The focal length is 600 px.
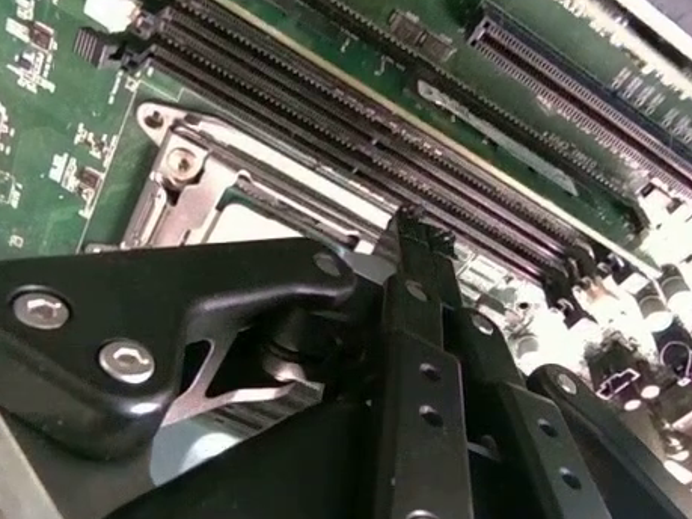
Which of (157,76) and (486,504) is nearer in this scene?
(486,504)

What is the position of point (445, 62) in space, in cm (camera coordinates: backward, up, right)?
(-15.1, 4.9, 2.5)

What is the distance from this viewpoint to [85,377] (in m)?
0.07

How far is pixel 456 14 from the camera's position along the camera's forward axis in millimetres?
144

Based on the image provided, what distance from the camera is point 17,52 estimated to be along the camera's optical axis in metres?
0.16

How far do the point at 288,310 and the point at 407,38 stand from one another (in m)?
0.08

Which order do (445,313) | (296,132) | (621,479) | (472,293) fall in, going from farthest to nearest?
1. (472,293)
2. (296,132)
3. (445,313)
4. (621,479)

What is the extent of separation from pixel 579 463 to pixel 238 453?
0.05 meters

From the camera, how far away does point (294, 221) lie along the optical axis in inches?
7.02

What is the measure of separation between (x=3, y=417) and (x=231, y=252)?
4.3cm

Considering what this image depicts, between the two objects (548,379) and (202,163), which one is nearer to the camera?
(548,379)

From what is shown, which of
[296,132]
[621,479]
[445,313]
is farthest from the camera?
[296,132]

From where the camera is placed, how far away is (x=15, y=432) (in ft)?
0.23

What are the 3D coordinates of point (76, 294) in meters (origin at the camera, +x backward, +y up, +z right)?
(-0.078, -0.005, -0.035)

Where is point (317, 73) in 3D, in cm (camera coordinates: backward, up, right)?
(-15.3, 4.7, -0.7)

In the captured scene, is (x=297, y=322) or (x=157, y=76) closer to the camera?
(x=297, y=322)

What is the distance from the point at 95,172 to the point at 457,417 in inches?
5.53

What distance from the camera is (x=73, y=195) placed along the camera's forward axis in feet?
0.61

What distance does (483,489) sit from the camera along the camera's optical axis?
3.15 inches

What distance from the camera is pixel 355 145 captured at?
0.542 feet

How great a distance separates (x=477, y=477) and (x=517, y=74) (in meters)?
0.10

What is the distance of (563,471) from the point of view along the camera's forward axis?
0.261ft

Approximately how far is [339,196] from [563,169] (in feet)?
0.20
